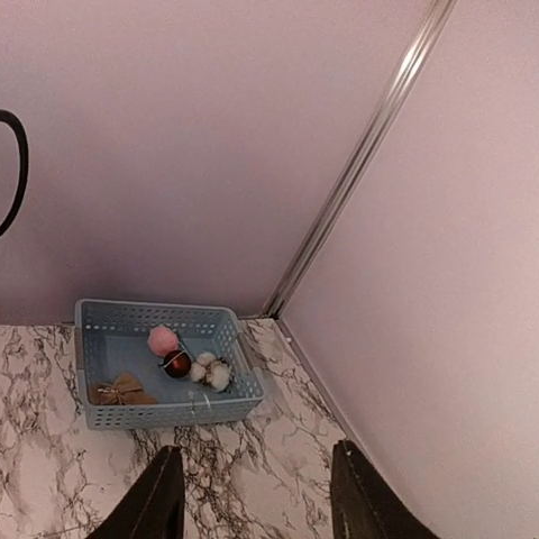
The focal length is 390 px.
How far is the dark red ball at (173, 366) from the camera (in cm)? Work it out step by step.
Real size: about 5.0 cm
Opposite edges: (165, 372), (189, 356)
Apparent size = sqrt((189 - 165)^2 + (372 - 356)^2) = 29 px
Distance = focal length * real size / apparent size = 390 * 5.0 / 29 = 67.2 cm
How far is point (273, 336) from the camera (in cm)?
85.8
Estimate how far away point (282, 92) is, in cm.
59.5
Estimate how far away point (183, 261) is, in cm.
73.4
